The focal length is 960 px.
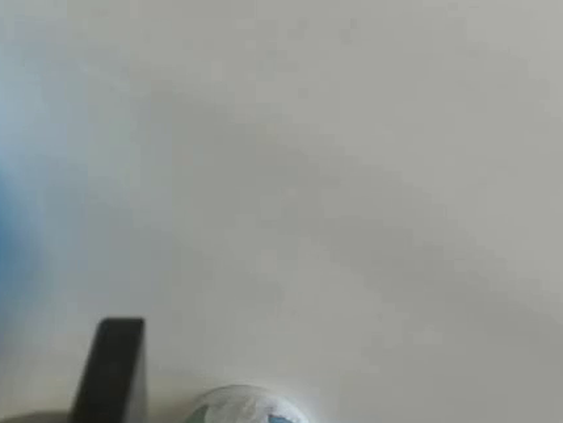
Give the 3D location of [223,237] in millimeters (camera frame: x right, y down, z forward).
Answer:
(-23, 10, 381)

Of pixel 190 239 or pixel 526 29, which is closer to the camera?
pixel 526 29

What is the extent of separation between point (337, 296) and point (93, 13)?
143mm

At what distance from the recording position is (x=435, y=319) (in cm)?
38.1

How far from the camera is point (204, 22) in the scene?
13.52 inches

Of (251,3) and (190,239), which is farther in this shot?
(190,239)

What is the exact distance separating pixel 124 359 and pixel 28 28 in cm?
24.4

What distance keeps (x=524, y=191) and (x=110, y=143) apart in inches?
6.09

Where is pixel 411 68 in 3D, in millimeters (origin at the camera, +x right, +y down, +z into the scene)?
(44, -49, 339)

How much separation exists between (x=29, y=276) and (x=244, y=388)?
0.341ft

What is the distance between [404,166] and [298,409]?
12.3cm

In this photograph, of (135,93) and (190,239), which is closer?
(135,93)

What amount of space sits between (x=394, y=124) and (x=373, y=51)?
27 mm

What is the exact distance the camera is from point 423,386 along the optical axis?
0.40 meters

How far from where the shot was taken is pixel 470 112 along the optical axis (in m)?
0.34

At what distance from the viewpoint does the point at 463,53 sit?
334mm

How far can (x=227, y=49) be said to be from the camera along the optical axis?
1.135 feet

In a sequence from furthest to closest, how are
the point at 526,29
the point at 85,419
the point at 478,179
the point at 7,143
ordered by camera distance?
1. the point at 7,143
2. the point at 478,179
3. the point at 526,29
4. the point at 85,419

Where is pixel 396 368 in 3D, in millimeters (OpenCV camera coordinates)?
(47, 64, 394)

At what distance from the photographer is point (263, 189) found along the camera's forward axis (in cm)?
36.8

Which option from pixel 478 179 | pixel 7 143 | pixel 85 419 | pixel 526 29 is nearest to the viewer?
pixel 85 419

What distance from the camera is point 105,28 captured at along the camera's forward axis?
1.147 ft

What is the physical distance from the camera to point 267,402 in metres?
0.41
